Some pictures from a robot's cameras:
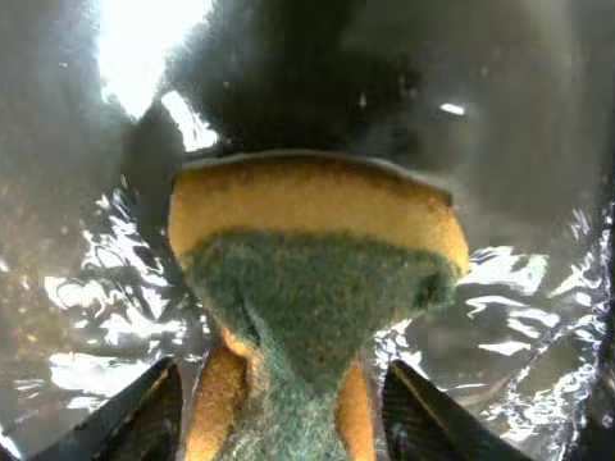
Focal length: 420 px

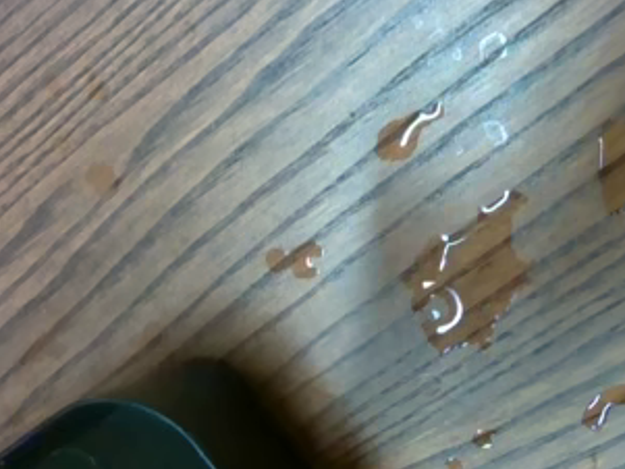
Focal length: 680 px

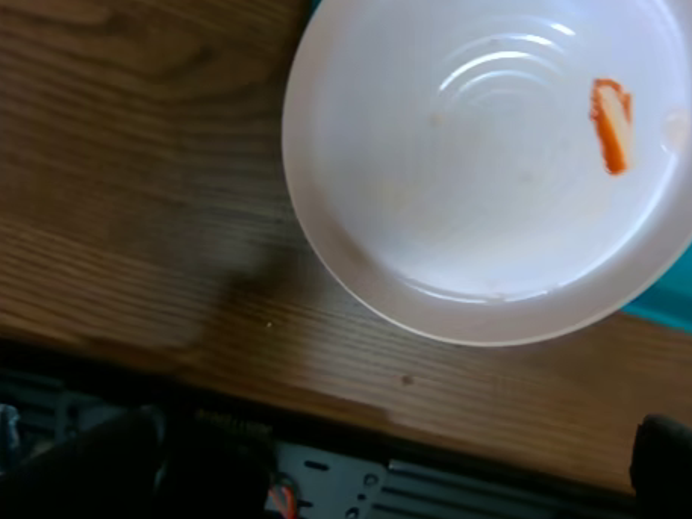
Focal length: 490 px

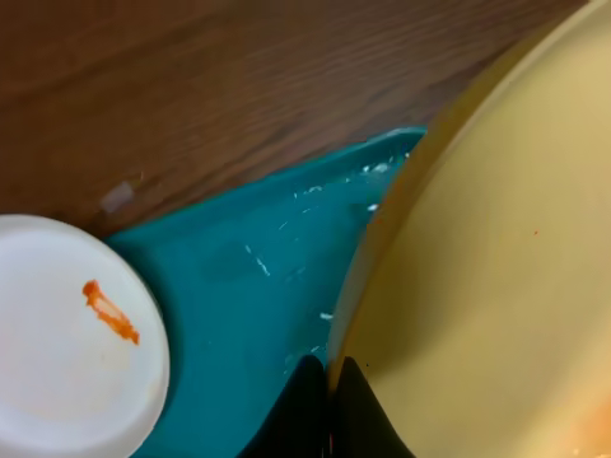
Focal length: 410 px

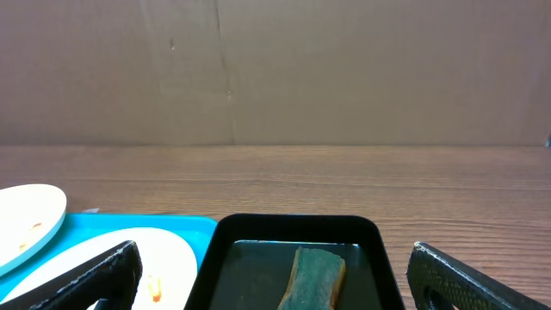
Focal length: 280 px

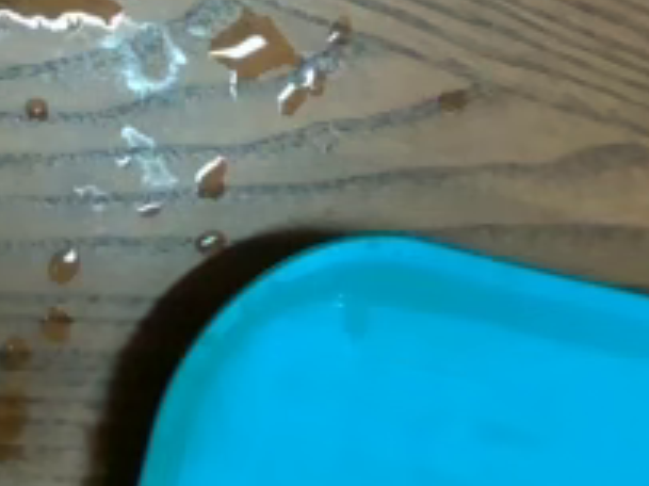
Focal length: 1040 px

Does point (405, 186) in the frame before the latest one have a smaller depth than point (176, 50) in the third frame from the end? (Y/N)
N.
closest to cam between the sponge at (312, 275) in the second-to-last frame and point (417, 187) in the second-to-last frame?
The sponge at (312, 275) in the second-to-last frame.
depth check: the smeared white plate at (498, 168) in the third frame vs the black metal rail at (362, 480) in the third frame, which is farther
The black metal rail.
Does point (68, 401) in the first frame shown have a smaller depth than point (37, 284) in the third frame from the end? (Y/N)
Y.
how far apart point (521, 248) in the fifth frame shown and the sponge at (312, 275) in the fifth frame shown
25.7 cm.
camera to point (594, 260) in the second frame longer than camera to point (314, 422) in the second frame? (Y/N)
N.
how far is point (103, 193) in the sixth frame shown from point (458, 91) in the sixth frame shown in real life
8.3 cm.
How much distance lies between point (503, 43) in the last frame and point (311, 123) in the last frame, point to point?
5.1 cm.
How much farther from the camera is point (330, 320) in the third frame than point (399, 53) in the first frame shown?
19.2 cm.
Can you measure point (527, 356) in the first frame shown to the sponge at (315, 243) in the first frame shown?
8.9 cm.
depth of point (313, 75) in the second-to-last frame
55.5 cm.
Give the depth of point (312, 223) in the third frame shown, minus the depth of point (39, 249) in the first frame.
12.0 cm.
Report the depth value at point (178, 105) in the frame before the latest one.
61.9 cm.
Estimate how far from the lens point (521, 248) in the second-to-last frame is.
32.4 cm.
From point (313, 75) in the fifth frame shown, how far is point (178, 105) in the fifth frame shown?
30.1 cm.
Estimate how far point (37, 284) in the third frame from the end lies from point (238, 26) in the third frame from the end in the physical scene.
22.9 cm.
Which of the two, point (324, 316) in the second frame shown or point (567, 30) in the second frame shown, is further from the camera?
Point (324, 316) in the second frame shown.
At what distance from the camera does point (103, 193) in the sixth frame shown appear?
20.3 cm.
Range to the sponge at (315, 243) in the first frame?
6.6 cm.
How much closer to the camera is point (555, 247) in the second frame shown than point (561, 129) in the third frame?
3.3 cm.
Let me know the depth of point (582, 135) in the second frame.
16.1 cm.
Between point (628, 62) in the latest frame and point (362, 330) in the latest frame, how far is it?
9.3 cm.
